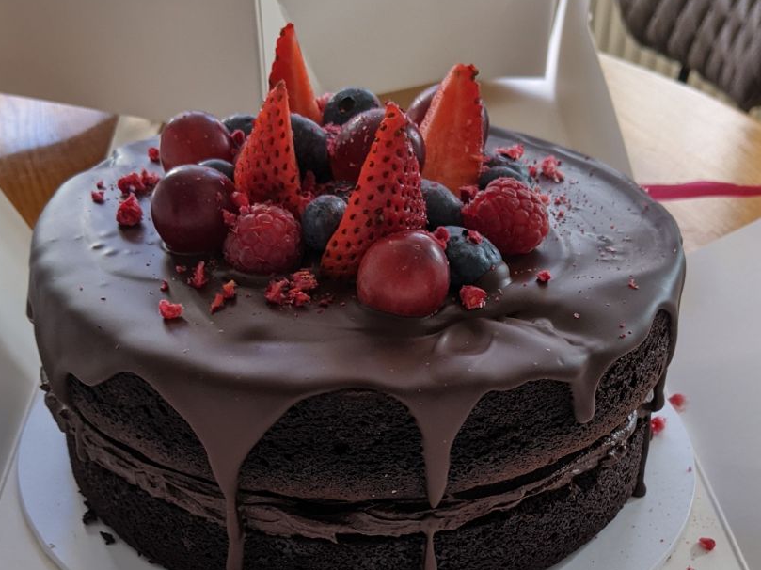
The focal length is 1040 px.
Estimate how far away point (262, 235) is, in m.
0.297
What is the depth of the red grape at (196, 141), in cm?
34.0
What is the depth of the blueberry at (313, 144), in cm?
33.2
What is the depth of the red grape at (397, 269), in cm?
27.6
